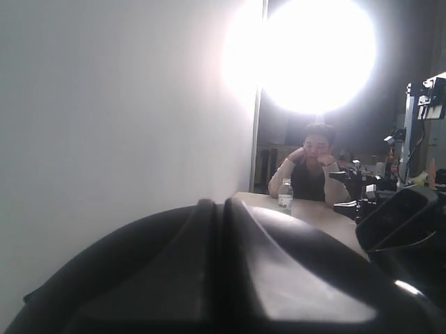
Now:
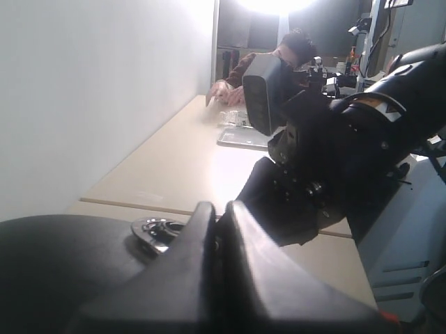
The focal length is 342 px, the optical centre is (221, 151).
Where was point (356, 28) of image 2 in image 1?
[391, 137]
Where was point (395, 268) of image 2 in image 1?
out of view
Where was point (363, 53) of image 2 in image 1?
[401, 160]
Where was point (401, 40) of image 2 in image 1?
[440, 140]
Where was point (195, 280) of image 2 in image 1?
on the gripper
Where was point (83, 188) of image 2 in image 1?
hidden
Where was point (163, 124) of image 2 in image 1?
hidden
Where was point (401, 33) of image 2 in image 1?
[439, 133]
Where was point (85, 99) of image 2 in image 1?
[146, 199]
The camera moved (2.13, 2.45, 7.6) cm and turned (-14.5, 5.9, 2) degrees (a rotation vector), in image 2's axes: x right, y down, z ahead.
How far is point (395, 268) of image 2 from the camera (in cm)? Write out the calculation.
Same point in image 1: out of view, so can't triangulate
Estimated depth ~ 92.2 cm
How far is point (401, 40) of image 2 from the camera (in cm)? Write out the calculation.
Same point in image 1: (440, 140)
Lens distortion: small
Corrected for the turn = (440, 140) rotated by (14.5, -5.9, -2) degrees = (399, 47)
Shift in y = 47 - 40 = 7 px, too small to triangulate
Estimated depth ~ 307.8 cm
